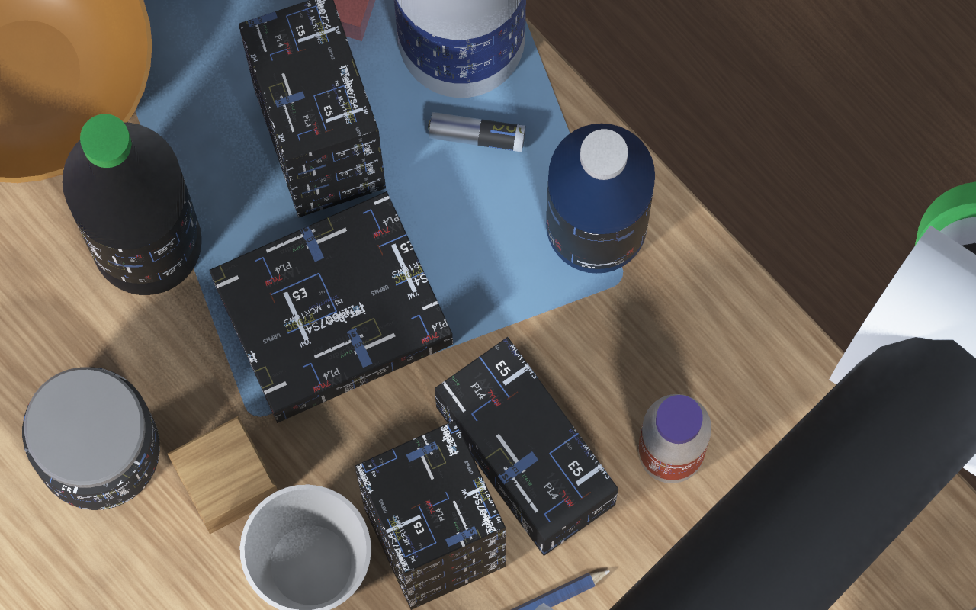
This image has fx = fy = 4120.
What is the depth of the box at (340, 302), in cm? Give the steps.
Actual size ≈ 13.1 cm
Edges: (243, 346), (421, 266)
Apparent size = √((421 − 243)² + (346 − 266)²) = 195 px
Depth = focal length × actual size / apparent size = 4120 × 13.1 / 195 = 276.8 cm
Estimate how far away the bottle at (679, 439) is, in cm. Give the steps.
Actual size ≈ 4.4 cm
Edges: (641, 430), (707, 447)
Apparent size = √((707 − 641)² + (447 − 430)²) = 68 px
Depth = focal length × actual size / apparent size = 4120 × 4.4 / 68 = 266.6 cm
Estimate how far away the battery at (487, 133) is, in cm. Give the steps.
Actual size ≈ 6.6 cm
Edges: (429, 124), (524, 139)
Apparent size = √((524 − 429)² + (139 − 124)²) = 96 px
Depth = focal length × actual size / apparent size = 4120 × 6.6 / 96 = 283.2 cm
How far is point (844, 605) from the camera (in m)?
2.770
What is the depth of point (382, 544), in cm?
274.8
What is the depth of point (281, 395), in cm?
275.5
